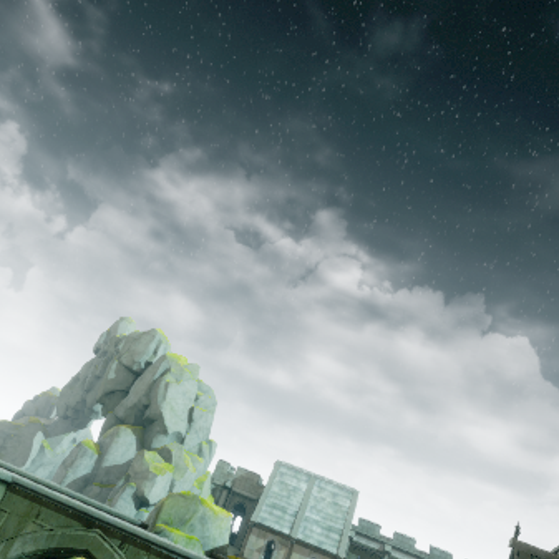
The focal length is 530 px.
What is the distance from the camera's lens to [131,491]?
4695cm

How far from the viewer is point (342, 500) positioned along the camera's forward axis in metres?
52.0

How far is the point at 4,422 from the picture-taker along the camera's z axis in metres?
66.4

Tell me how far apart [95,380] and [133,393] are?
49.3 ft

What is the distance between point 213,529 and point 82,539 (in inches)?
212

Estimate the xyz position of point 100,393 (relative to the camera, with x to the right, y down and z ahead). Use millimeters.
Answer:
(-19500, 12426, 59428)

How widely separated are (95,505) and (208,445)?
33.3 meters

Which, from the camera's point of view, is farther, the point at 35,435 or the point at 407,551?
the point at 35,435

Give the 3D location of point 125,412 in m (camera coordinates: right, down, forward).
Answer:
(-15.55, 13.37, 55.08)

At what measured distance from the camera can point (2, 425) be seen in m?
66.1

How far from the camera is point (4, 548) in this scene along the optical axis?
19.2m

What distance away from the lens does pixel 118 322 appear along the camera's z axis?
73743 mm

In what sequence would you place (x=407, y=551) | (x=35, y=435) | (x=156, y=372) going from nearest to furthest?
1. (x=407, y=551)
2. (x=156, y=372)
3. (x=35, y=435)

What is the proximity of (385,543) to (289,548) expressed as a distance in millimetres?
10166

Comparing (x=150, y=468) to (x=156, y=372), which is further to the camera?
(x=156, y=372)

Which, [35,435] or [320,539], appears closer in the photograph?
[320,539]

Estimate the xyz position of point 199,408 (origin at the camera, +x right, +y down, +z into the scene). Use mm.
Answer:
(-8103, 13243, 55659)

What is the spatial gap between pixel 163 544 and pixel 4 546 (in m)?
5.55

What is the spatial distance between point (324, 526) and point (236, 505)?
385 inches

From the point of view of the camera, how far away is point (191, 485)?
167 feet

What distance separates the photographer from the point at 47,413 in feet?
249

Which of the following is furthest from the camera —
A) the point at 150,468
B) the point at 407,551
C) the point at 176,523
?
the point at 407,551

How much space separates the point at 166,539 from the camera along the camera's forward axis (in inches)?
767
